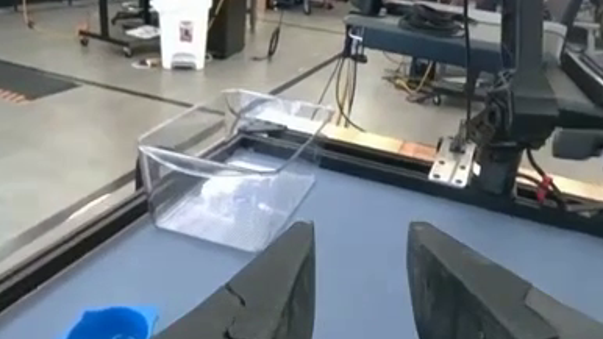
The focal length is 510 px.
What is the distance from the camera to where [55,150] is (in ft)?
8.68

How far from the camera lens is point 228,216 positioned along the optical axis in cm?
51.9

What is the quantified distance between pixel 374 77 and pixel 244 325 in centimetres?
451.9

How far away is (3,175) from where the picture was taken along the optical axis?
236.2cm

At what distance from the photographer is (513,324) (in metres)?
0.06

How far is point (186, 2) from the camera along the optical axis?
3946 millimetres

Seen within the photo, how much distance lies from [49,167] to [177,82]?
1.55 m

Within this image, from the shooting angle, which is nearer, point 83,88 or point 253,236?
point 253,236

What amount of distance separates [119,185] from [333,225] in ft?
6.58

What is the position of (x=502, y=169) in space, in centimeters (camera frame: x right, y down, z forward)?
(26.1, 0.0, 64.9)

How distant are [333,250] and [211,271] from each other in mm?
133

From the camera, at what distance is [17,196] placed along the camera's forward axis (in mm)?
2207

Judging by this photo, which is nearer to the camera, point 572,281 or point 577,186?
point 572,281

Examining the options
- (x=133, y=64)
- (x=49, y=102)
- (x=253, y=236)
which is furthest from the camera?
(x=133, y=64)

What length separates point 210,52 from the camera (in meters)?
4.55

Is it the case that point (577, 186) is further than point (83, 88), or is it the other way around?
point (83, 88)

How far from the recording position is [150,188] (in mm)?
522

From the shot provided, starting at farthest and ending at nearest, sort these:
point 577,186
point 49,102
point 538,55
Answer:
point 49,102, point 577,186, point 538,55

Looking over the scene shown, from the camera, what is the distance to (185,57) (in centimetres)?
413.9

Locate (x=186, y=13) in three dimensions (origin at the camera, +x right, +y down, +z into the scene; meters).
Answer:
(-0.905, -1.234, 3.980)

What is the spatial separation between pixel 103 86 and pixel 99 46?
1130 mm

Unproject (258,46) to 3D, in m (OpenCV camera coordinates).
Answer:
(-0.431, -1.244, 5.078)

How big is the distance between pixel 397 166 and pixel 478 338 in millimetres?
684
